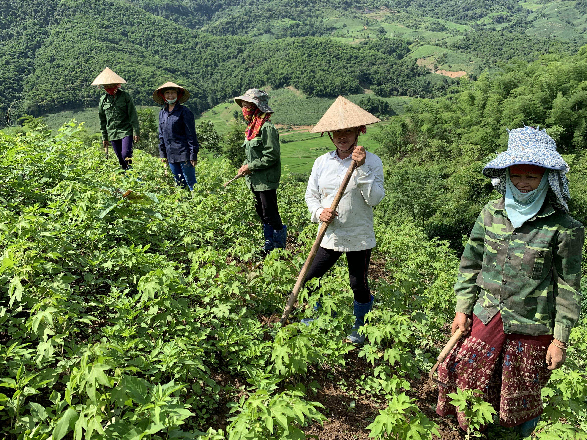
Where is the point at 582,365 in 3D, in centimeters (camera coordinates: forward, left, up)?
(489, -385, -195)

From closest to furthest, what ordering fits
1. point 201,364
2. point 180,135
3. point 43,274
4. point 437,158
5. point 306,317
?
point 201,364 < point 43,274 < point 306,317 < point 180,135 < point 437,158

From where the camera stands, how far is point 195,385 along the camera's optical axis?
246 cm

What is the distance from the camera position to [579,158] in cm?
3275

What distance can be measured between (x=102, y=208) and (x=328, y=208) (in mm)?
2412

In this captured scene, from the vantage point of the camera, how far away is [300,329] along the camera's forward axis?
116 inches

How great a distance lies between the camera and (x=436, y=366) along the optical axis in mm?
2797

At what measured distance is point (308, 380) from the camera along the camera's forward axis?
3.15 meters

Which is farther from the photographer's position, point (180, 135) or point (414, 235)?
point (414, 235)

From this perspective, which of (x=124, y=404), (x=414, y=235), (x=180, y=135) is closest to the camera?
(x=124, y=404)

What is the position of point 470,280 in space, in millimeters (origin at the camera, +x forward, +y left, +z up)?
(2633, -1269, -435)

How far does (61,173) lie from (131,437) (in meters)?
3.88

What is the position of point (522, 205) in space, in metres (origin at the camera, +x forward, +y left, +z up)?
(2.30, -1.44, 0.09)

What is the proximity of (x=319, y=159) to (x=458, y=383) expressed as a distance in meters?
2.09

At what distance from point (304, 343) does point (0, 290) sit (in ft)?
7.85

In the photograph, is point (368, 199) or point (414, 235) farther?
point (414, 235)

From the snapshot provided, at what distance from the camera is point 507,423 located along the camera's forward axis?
8.44 feet

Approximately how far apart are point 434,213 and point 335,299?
28.7 meters

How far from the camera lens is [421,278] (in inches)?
168

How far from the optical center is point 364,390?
3.19 meters

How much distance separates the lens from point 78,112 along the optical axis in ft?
261

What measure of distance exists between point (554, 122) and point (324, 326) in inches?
1629

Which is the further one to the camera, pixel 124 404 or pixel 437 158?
pixel 437 158
